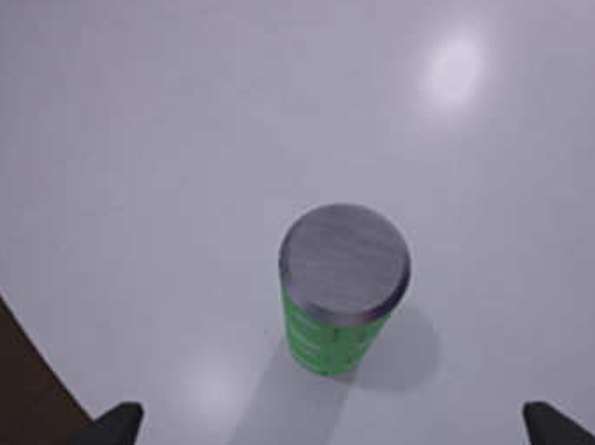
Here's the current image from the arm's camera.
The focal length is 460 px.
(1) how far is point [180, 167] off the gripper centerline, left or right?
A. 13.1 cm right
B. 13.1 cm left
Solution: B.
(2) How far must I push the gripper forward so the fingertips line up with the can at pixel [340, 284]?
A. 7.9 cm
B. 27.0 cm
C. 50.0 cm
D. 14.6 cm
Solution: A.
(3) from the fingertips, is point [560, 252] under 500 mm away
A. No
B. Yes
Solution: B.
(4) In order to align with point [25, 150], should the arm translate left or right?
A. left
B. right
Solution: A.
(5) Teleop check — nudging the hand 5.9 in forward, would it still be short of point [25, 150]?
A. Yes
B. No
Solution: A.
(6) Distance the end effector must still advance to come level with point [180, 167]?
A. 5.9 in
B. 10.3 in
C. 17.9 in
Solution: B.
